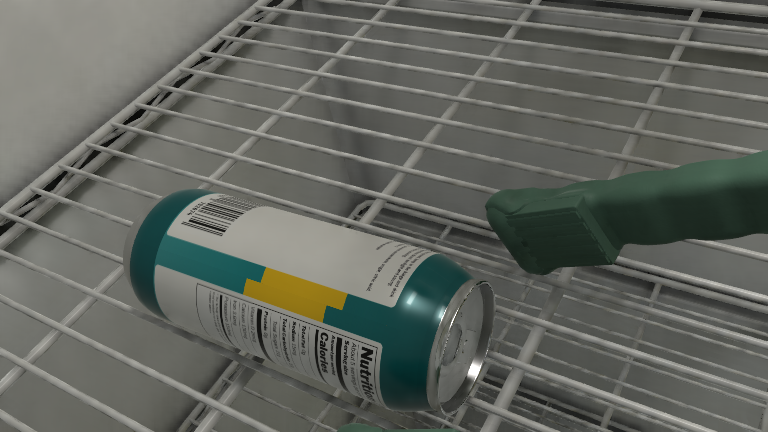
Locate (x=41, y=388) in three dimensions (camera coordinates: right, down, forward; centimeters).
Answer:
(-20.8, 10.5, 42.7)

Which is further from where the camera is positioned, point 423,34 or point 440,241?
point 440,241

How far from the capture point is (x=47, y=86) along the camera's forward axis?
0.382 m

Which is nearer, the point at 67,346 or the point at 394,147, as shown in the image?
the point at 67,346

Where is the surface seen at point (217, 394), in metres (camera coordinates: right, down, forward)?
(-0.133, 0.143, 0.562)

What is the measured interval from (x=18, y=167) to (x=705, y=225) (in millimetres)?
341

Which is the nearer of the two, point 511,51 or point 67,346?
point 67,346

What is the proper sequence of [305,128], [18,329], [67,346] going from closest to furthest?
1. [18,329]
2. [67,346]
3. [305,128]

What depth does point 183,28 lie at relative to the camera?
45.4cm

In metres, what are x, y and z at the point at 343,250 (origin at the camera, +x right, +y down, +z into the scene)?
(-0.013, 0.011, 0.227)

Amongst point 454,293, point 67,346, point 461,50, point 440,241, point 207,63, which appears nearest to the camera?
point 454,293

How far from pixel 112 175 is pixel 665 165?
31.7 centimetres

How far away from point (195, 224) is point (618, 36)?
0.261m

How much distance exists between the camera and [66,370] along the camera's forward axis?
1.443 ft

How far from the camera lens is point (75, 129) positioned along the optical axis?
40.4 cm

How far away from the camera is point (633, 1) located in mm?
415

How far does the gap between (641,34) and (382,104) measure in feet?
0.761

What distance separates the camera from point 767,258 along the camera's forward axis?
0.859 feet

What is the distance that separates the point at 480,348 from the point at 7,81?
28.1cm

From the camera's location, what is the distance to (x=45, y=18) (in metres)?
0.372

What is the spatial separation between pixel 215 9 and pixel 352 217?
259mm

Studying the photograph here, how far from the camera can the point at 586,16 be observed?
434 mm

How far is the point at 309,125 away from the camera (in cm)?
59.7
